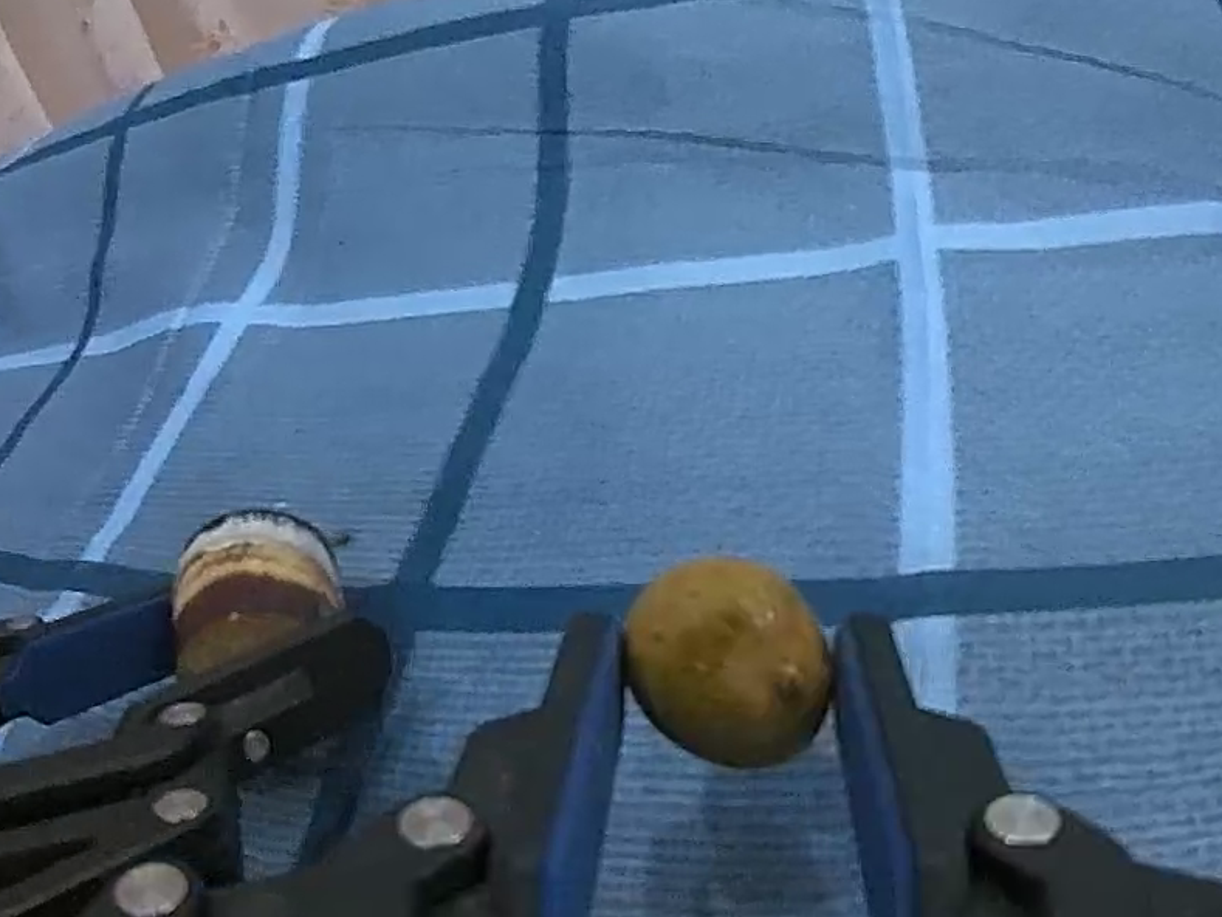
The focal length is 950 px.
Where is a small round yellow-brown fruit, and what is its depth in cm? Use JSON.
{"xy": [727, 648], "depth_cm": 11.2}
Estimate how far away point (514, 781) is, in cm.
8.5
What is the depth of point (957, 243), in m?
0.230
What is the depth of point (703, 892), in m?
0.130
